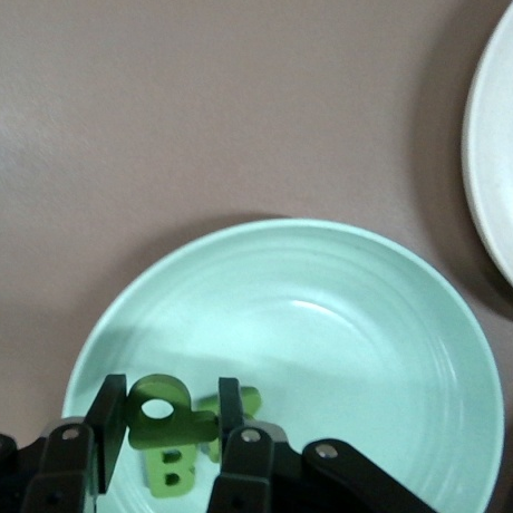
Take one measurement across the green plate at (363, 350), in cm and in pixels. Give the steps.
Real span ≈ 17.3 cm
Edge pixels: (119, 298), (501, 396)
Span in the image = √((501 − 119)² + (396 − 298)²) = 394 px
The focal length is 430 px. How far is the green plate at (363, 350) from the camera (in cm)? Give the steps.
Distance = focal length × real span / span in the image = 430 × 17.3 / 394 = 18.9 cm
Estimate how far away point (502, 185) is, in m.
0.200
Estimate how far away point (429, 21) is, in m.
0.200
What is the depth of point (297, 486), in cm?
10.5
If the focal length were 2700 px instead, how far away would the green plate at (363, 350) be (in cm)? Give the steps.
Distance = focal length × real span / span in the image = 2700 × 17.3 / 394 = 118.6 cm
